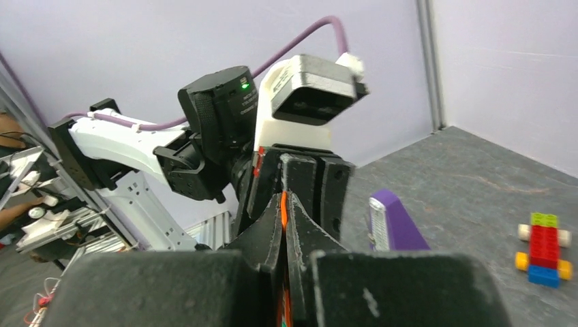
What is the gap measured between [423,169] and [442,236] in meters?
0.23

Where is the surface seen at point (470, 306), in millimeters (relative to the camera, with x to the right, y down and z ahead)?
(19, 15, 30)

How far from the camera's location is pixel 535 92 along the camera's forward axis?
0.59 metres

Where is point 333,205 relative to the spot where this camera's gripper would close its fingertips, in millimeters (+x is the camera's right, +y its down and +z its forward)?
(32, 10, 46)

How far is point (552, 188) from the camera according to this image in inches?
22.61

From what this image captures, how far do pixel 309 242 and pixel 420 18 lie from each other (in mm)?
884

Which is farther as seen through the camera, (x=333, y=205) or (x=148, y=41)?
(x=148, y=41)

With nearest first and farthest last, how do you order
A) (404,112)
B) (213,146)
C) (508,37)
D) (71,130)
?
1. (213,146)
2. (71,130)
3. (508,37)
4. (404,112)

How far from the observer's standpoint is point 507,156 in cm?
69.1

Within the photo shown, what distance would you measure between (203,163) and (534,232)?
1.615 feet

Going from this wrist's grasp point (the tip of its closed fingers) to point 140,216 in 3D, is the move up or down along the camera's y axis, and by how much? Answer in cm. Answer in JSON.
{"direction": "down", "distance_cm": 7.3}

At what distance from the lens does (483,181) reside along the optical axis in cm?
65.1

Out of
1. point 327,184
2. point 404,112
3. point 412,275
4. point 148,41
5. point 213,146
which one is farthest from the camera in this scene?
point 404,112

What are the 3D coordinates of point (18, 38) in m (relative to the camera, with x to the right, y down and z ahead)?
(-0.574, -0.268, 0.625)

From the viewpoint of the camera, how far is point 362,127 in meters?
0.90

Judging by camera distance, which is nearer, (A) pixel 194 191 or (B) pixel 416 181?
(A) pixel 194 191

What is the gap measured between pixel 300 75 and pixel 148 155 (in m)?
0.24

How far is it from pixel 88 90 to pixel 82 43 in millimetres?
107

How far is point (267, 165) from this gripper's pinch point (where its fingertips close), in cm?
4.1

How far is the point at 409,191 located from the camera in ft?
2.33

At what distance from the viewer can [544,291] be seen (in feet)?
1.42

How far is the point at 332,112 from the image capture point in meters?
0.19

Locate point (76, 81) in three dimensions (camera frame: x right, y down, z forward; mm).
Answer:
(-495, -194, 684)

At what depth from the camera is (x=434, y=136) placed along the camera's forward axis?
0.86 meters

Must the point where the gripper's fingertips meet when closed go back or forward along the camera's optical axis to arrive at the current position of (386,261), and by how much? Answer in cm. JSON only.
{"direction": "back", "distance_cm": 11.6}

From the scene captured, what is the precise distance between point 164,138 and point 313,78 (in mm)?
233

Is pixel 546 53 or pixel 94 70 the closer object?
pixel 546 53
